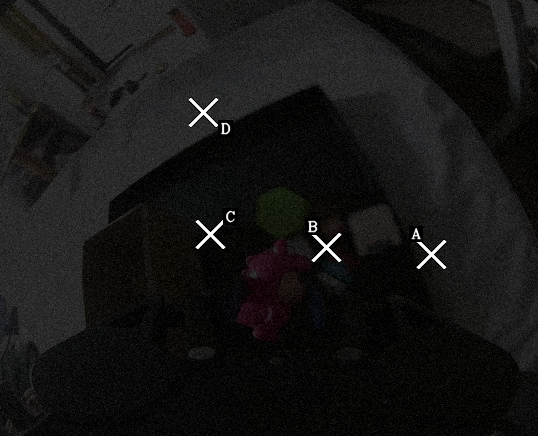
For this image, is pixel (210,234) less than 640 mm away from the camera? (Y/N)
Y

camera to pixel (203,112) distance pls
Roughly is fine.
Close to 427 mm.

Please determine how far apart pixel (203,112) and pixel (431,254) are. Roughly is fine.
Looks like 435 mm.

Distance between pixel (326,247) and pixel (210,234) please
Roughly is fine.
153 mm or so.

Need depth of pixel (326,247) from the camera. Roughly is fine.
Somewhere near 265 mm.

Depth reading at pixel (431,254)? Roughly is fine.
223 mm from the camera.

